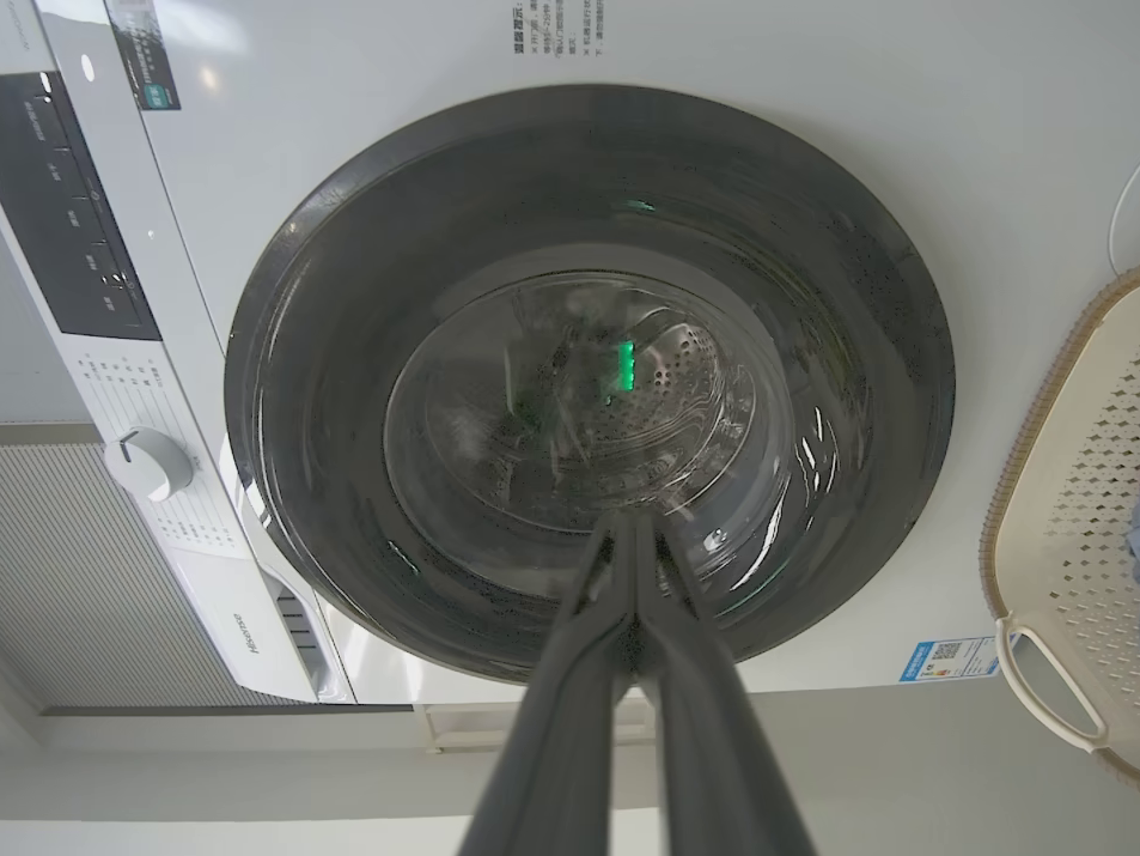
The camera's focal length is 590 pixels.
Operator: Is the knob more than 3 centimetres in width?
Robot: yes
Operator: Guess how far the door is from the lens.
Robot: approx. 36.3 centimetres
